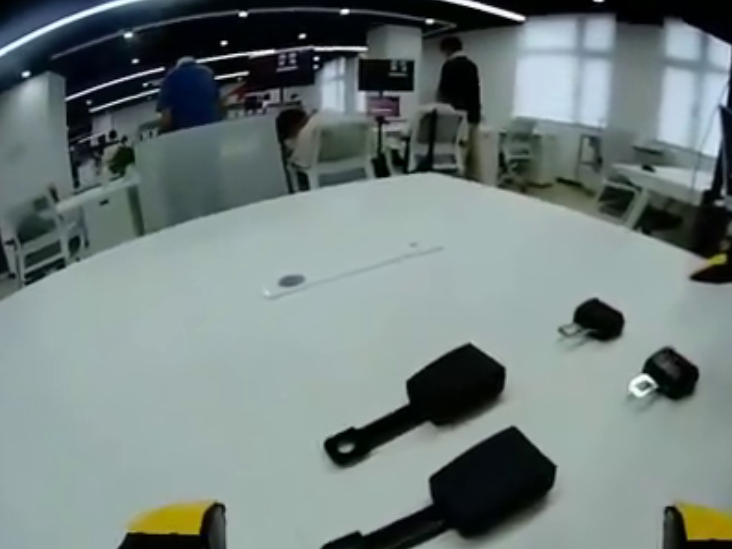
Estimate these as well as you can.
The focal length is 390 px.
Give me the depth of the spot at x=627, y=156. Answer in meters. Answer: I'd say 1.835m.
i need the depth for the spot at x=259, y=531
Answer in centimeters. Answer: I'd estimate 21.2cm.
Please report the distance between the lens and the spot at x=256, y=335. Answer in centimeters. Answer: I'd estimate 43.7cm.
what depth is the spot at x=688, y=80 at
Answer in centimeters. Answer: About 227.7cm.
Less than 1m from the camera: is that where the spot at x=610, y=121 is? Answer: No
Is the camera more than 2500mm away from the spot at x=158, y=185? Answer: No
